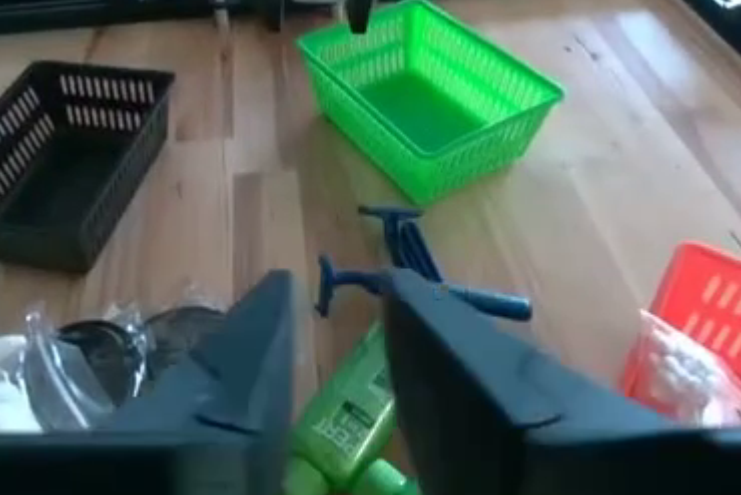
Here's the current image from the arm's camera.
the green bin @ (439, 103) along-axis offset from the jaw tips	373 mm.
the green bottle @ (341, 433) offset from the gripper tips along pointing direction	127 mm.
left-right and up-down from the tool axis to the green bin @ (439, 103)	103 mm right, then 61 mm down.
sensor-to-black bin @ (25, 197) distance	436 mm.
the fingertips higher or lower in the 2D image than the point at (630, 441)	Higher.
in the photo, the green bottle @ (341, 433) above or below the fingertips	Below.
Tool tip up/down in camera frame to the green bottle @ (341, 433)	Down.
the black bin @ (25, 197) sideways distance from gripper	188 mm left.
